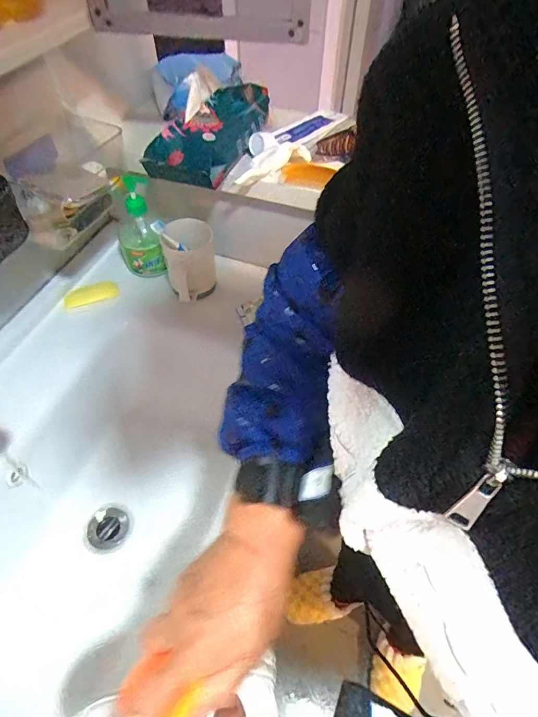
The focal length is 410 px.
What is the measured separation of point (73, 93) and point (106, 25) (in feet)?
0.424

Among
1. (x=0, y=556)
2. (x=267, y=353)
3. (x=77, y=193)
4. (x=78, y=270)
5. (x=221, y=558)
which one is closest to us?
(x=221, y=558)

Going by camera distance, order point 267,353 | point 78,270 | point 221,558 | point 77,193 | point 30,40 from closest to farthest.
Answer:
point 221,558 → point 267,353 → point 30,40 → point 77,193 → point 78,270

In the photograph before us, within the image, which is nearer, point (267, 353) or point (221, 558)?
point (221, 558)

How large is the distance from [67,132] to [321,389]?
0.540 m

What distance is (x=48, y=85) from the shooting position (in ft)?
1.704

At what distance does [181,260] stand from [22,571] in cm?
48.4

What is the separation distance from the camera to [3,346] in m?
0.592

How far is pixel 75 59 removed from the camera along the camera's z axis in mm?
521

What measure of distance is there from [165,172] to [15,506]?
49.1cm

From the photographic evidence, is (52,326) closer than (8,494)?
No

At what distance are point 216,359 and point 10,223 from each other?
13.05 inches

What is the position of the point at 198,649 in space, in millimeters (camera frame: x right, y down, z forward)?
(-47, 192, 273)

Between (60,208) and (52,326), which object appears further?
(52,326)

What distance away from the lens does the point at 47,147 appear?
592 millimetres

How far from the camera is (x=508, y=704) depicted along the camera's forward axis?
0.598 feet

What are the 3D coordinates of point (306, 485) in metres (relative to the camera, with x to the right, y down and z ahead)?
(0.027, 0.092, 0.298)

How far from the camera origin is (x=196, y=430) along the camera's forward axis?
684 mm

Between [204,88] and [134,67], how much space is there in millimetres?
181

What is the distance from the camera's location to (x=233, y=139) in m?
0.587

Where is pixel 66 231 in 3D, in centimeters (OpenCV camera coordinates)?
(-27.1, -17.1, 55.6)

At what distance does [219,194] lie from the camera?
644mm

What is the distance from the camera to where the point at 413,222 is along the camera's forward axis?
9.90 inches
